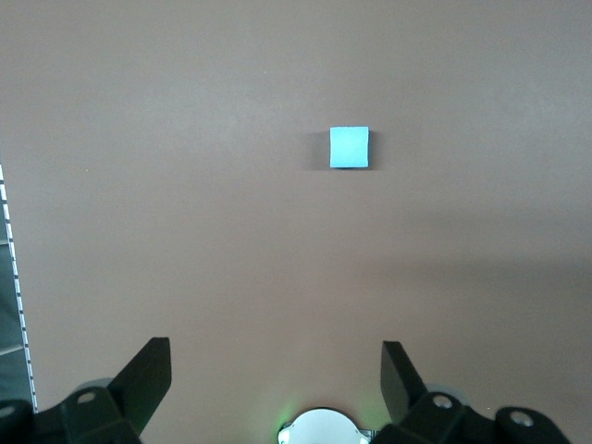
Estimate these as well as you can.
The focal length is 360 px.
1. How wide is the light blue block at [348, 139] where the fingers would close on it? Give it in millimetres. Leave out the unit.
57
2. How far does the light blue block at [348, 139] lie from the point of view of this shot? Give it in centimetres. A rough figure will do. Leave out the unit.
55
